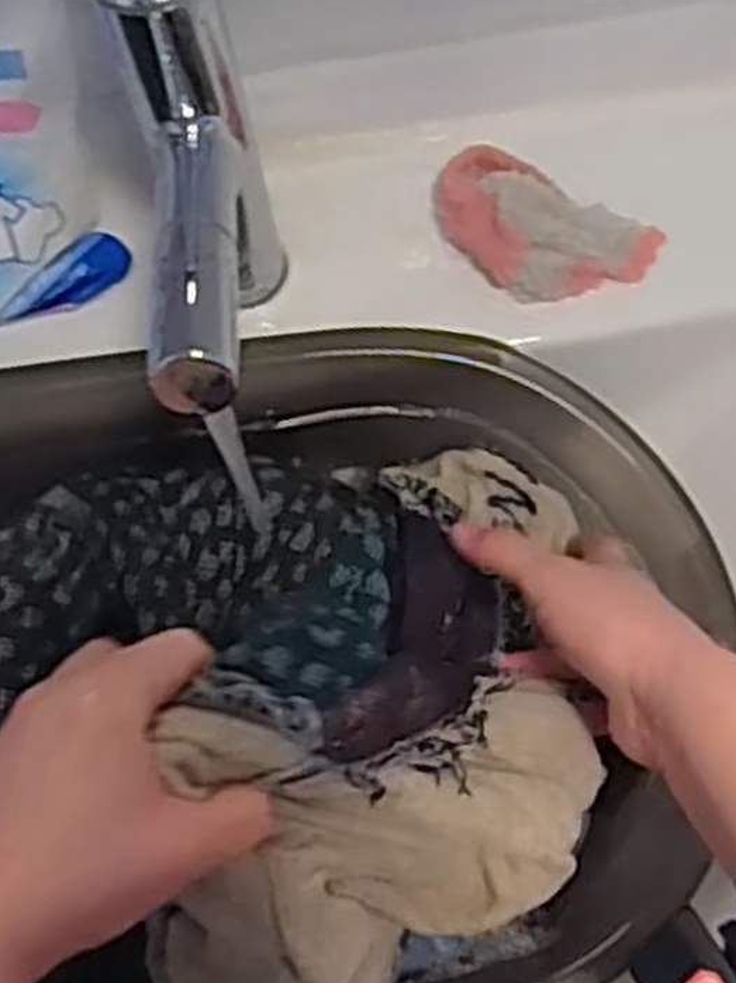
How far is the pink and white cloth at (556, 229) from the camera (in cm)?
55.6
